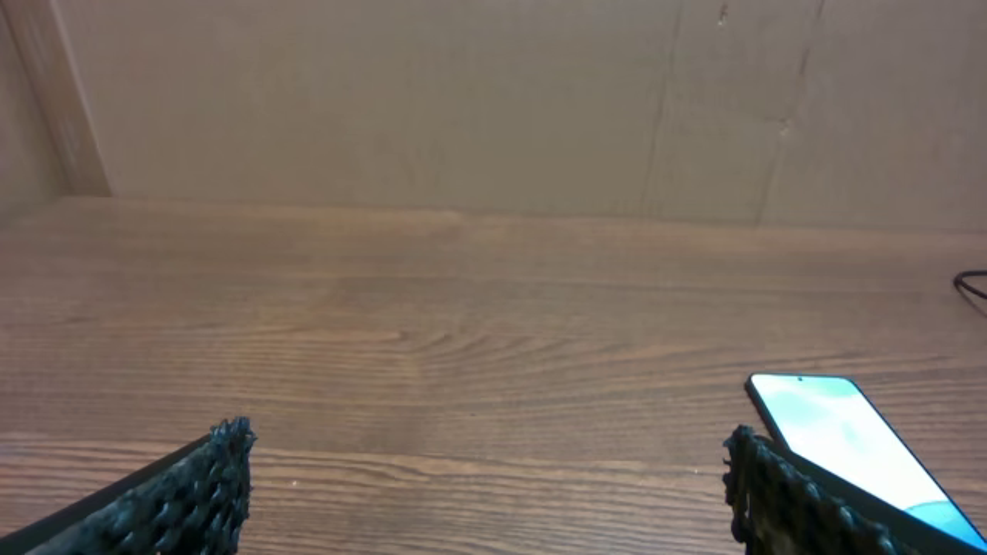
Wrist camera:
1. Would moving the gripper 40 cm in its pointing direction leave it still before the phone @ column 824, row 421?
no
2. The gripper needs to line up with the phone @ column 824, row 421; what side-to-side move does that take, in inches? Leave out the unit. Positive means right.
+8.4
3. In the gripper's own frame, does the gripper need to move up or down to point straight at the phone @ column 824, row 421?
down
